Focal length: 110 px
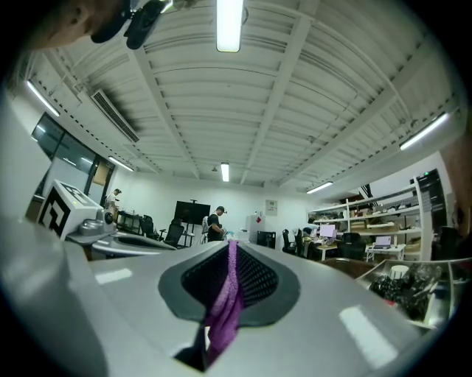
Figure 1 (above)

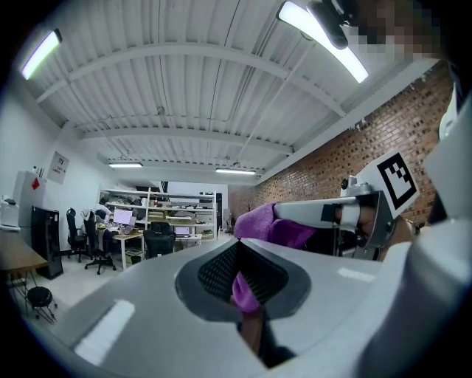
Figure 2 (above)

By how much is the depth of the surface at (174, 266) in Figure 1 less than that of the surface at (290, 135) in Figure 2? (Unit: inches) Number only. 102.9
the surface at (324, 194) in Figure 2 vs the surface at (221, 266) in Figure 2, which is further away surface at (324, 194) in Figure 2
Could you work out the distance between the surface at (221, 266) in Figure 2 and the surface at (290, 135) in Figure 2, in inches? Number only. 125.3
